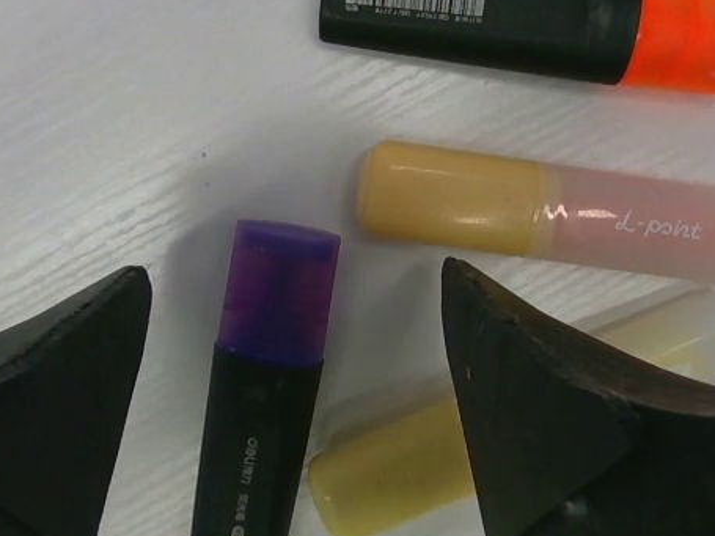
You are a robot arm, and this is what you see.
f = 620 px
Left or right of the gripper: the yellow pen @ x=385, y=478? Right
Say whether the purple-capped pen @ x=261, y=439 is less than 1.9cm from the pincer tips. No
